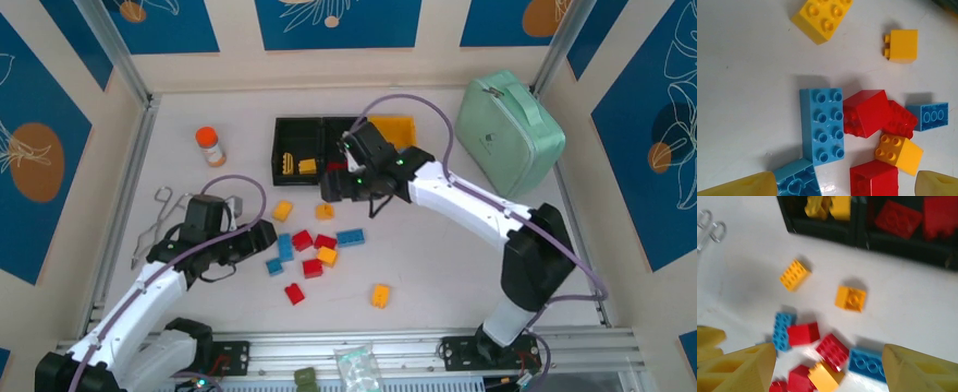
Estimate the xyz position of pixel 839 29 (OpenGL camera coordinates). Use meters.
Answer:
(0.011, 0.065, -0.199)

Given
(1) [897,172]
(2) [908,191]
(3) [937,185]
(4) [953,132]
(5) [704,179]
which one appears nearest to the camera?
(3) [937,185]

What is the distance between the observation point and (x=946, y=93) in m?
0.304

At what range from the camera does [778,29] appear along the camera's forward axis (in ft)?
0.553

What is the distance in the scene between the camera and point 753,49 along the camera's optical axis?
0.159 meters

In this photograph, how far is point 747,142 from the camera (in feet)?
0.515

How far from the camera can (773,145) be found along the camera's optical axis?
0.548 ft

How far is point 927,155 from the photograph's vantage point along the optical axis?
0.921 ft

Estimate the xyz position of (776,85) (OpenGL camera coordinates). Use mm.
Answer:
(-40, 10, -168)

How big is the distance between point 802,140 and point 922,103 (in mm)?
164

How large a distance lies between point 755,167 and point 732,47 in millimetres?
91

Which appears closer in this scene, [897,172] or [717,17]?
[717,17]

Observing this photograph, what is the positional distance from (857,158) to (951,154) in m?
0.203

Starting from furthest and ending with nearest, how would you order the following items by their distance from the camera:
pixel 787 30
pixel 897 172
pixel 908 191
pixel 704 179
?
pixel 908 191 > pixel 897 172 > pixel 787 30 > pixel 704 179

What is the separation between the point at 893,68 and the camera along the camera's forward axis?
0.785 ft

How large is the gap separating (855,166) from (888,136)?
0.050m

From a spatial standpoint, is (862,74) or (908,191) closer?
(862,74)

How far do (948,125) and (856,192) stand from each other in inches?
7.95

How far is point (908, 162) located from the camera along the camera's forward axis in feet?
0.687

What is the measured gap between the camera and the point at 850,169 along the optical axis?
0.207m

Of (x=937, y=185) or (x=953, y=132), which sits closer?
(x=937, y=185)

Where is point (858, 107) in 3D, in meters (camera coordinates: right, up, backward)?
(0.026, -0.008, -0.172)
